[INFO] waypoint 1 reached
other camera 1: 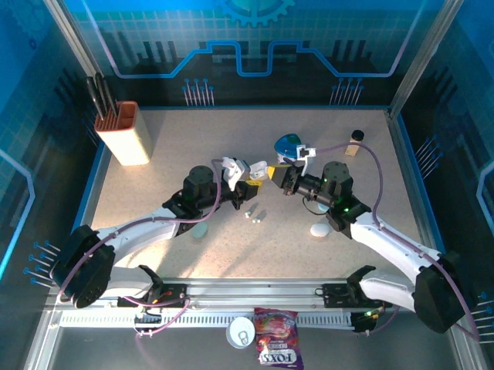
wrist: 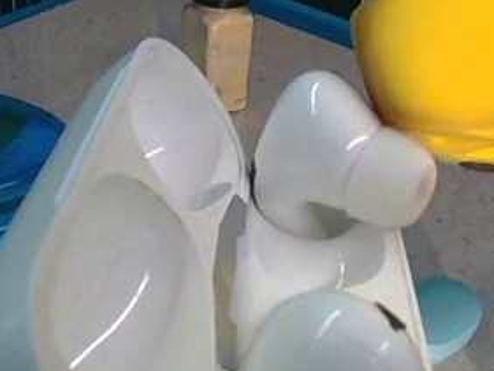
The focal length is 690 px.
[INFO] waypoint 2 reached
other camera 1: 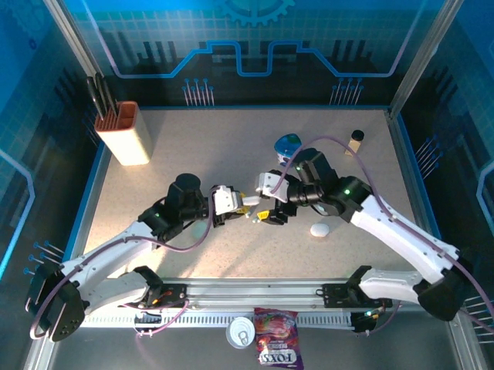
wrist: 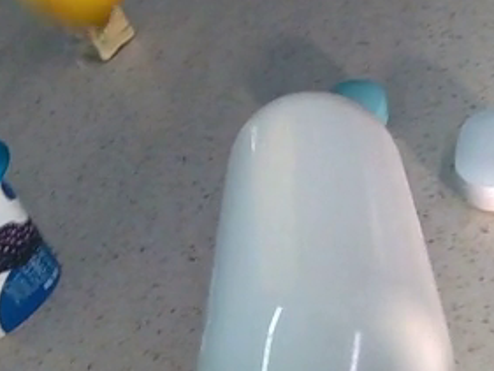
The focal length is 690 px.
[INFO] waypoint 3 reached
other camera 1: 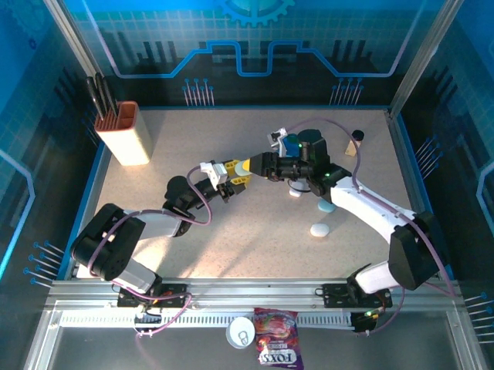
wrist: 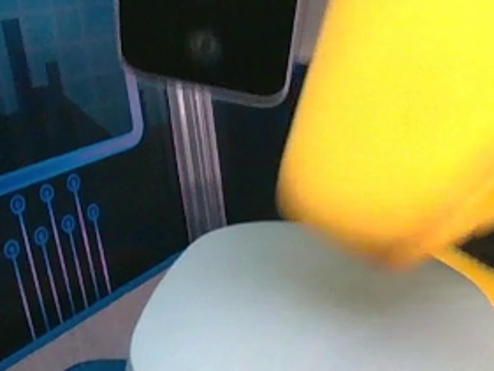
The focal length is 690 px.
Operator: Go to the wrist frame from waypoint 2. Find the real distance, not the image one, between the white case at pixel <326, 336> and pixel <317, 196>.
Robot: The distance is about 0.8 inches.
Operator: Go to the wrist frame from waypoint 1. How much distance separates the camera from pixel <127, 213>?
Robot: About 2.5 inches from the camera.
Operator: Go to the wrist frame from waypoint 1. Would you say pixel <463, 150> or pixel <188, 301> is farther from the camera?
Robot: Pixel <463, 150> is farther.
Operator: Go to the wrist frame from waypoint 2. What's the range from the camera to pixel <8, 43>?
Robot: Roughly 26.1 inches from the viewpoint.
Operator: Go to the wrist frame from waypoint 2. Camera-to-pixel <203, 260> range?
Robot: It's 15.7 inches away.
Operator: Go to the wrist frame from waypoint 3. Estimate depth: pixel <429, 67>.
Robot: Approximately 2.4 inches.
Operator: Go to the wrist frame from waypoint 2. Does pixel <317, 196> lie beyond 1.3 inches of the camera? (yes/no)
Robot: yes
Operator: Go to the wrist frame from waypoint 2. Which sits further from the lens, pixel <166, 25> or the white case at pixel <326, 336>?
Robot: Pixel <166, 25> is the more distant one.
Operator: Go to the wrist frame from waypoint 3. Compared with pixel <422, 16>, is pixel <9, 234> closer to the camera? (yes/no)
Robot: no
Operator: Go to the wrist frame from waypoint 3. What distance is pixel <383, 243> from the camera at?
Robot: Looks like 2.4 inches.
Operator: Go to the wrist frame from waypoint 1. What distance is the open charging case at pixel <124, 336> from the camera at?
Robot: Its depth is about 2.1 inches.
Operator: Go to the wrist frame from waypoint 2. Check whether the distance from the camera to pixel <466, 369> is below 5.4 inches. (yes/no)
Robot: no
